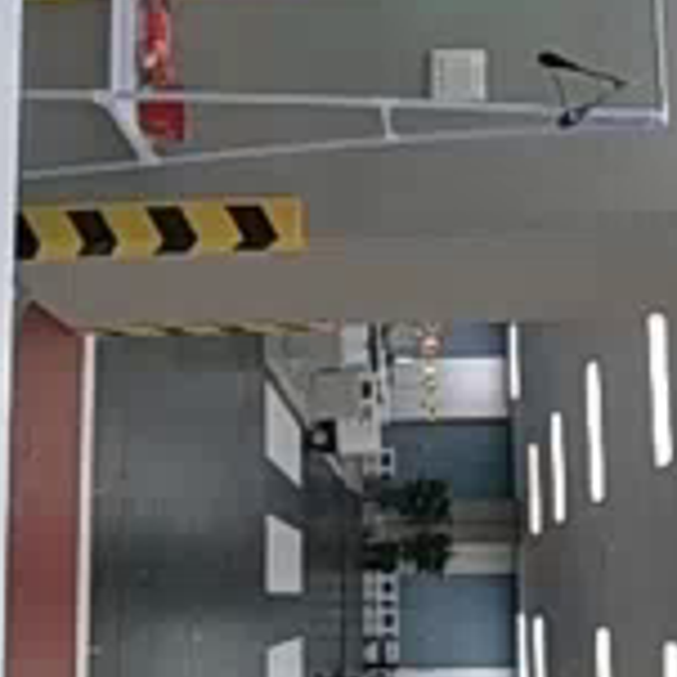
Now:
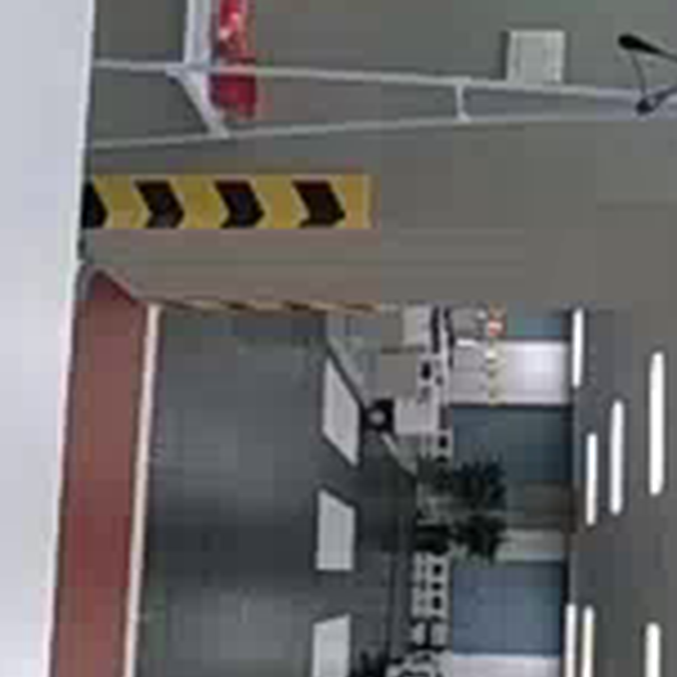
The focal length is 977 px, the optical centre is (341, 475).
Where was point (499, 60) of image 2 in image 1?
[424, 80]
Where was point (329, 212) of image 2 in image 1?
[262, 235]
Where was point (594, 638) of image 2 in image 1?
[545, 647]
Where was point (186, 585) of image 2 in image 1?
[136, 615]
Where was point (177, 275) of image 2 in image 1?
[112, 303]
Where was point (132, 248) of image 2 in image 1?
[65, 278]
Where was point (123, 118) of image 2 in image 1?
[52, 149]
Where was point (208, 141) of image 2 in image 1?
[138, 168]
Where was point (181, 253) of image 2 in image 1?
[115, 280]
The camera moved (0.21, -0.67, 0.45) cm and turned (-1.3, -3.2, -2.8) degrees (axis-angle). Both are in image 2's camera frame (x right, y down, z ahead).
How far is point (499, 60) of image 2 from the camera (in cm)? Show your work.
Match in image 1: (424, 80)
Lens distortion: small
With the camera's turn undone = (424, 80) rotated by (1.3, 3.2, 2.8) degrees = (500, 57)
Disparity in y = 57 - 60 = -3 px, too small to triangulate
Depth: about 219.0 cm
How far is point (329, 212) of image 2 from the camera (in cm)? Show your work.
Match in image 1: (262, 235)
Lens distortion: small
With the camera's turn undone = (262, 235) rotated by (1.3, 3.2, 2.8) degrees = (329, 210)
Disparity in y = 210 - 212 = -2 px, too small to triangulate
Depth: about 223.9 cm
